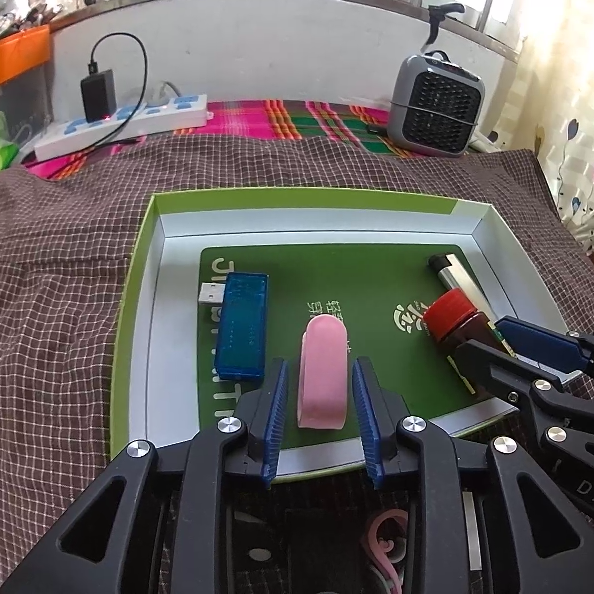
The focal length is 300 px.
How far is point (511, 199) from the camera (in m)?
0.292
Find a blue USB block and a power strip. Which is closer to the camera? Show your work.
Blue USB block: pixel (240, 358), depth ≈ 12.2 cm
Power strip: pixel (196, 113), depth ≈ 30.8 cm
Comparison: 12.2 < 30.8
Closer: blue USB block
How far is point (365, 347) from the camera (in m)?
0.153
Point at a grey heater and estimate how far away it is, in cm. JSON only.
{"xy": [437, 98], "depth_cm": 29.3}
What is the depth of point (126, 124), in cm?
28.0
